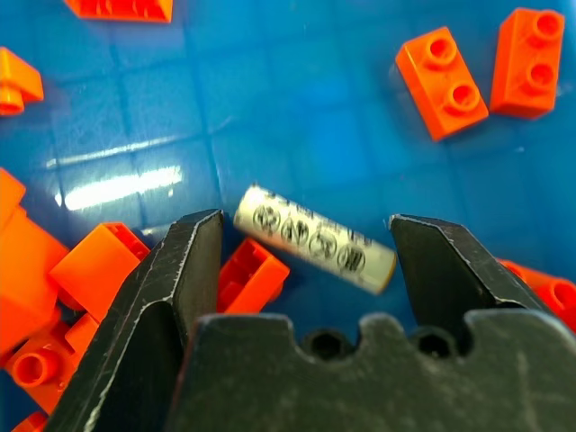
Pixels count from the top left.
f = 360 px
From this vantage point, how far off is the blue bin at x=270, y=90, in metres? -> I'd estimate 0.117 metres.
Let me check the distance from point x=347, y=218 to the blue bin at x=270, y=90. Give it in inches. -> Around 1.9 inches, point to point.
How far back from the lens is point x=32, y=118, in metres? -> Roughly 0.115 metres from the viewpoint.
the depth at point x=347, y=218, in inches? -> It's 4.4 inches away.
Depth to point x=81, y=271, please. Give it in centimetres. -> Depth: 9.7 centimetres.
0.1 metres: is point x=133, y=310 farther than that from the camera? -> no
